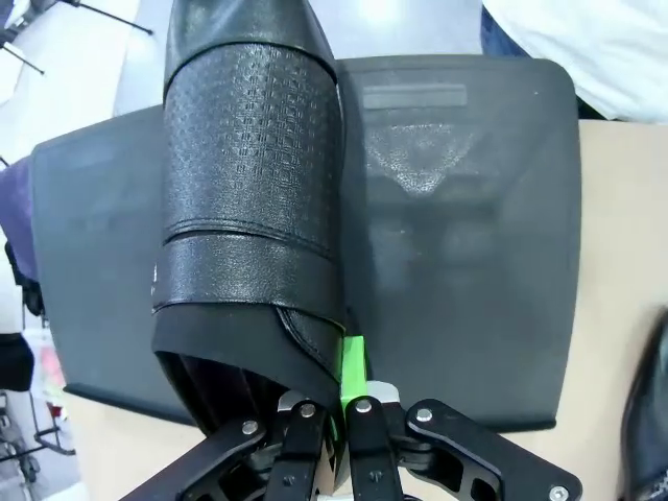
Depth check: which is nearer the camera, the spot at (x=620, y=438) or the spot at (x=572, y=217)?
spot at (x=572, y=217)

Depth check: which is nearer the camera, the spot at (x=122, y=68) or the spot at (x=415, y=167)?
spot at (x=415, y=167)

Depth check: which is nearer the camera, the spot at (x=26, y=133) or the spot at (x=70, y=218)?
spot at (x=70, y=218)

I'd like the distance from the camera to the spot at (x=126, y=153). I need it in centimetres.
24.7

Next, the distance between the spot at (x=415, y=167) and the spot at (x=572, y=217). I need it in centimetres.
10.4

